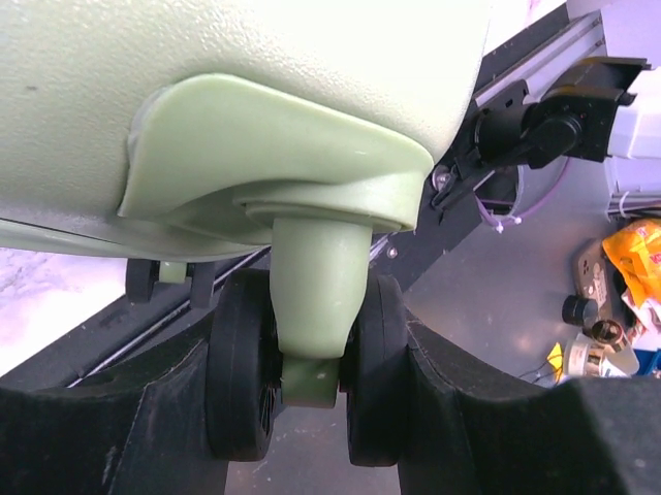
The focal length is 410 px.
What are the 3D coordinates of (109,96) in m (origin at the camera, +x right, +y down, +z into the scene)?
(-0.036, -0.025, 0.064)

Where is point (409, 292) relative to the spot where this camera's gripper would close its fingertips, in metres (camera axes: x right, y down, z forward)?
(0.085, 0.023, 0.270)

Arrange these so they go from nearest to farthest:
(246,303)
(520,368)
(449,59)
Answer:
(449,59) < (246,303) < (520,368)

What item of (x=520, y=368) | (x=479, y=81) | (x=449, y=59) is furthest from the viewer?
(x=520, y=368)

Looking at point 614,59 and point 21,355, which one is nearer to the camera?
point 21,355

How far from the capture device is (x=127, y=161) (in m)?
0.070

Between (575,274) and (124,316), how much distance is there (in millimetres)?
620

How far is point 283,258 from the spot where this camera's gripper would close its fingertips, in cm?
6.0

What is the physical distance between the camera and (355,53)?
6.9 centimetres

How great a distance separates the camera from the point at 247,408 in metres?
0.095

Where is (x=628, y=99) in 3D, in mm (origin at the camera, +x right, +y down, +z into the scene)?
(229, -119, 310)

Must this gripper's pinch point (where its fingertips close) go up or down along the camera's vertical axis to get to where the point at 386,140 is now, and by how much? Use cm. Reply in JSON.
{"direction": "up", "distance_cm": 4.0}

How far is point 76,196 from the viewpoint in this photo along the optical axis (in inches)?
2.85

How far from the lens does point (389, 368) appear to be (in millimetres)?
97

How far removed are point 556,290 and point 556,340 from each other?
8.0 cm

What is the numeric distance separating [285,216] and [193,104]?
3.0 cm

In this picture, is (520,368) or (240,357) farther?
(520,368)

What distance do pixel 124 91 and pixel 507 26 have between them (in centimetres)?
52.8

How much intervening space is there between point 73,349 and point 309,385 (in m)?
0.223

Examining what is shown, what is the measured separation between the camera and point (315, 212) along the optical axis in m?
0.084

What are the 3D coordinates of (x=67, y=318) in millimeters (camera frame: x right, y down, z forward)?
(-167, 41, 252)

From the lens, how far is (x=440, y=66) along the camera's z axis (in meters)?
0.079

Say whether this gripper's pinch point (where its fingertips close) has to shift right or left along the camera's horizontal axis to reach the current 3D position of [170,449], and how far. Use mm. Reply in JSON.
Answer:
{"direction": "left", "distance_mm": 26}

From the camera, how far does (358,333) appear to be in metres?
0.100

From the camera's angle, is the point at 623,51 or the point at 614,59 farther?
the point at 623,51

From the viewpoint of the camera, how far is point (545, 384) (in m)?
0.602

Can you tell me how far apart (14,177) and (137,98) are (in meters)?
0.026
